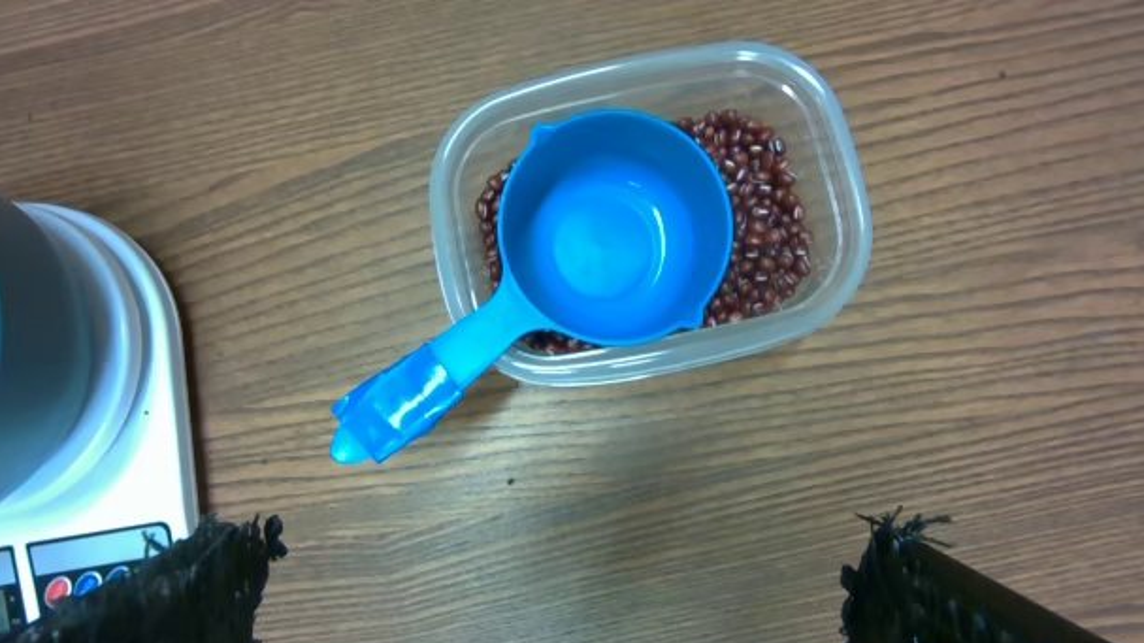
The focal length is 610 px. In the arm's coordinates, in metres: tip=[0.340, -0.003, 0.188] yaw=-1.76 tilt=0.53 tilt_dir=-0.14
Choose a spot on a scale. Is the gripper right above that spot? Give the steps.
Scale: at (66, 536)
Spot straight below the gripper: (579, 453)
Offset right in the image ≈ -0.234 m
Offset up in the image ≈ -0.040 m
Image right, in the arm's axes = (cos(yaw), sin(yaw)) = (cos(-1.76), sin(-1.76)) = (-0.188, -0.982)
Image up, in the arm's axes = (-sin(yaw), cos(yaw)) = (0.982, -0.188)
Move = offset right × image right + offset up × image up = -0.234 × (-0.188, -0.982) + (-0.040) × (0.982, -0.188) = (0.005, 0.237) m
Goal = tip + move = (0.340, -0.003) + (0.005, 0.237) = (0.345, 0.234) m
Distance to move = √(0.005² + 0.237²) = 0.237 m
Lined up (within 0.02 m)? 0.237 ≥ 0.02, so no
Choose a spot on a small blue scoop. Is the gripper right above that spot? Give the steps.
Small blue scoop: at (615, 236)
Spot straight below the gripper: (579, 453)
Offset right in the image ≈ 0.015 m
Offset up in the image ≈ 0.095 m
Image right, in the arm's axes = (cos(yaw), sin(yaw)) = (cos(-1.76), sin(-1.76)) = (-0.188, -0.982)
Image up, in the arm's axes = (-sin(yaw), cos(yaw)) = (0.982, -0.188)
Move = offset right × image right + offset up × image up = 0.015 × (-0.188, -0.982) + 0.095 × (0.982, -0.188) = (0.090, -0.033) m
Goal = tip + move = (0.340, -0.003) + (0.090, -0.033) = (0.430, -0.036) m
Distance to move = √(0.090² + (-0.033)²) = 0.096 m
Lined up (within 0.02 m)? 0.096 ≥ 0.02, so no
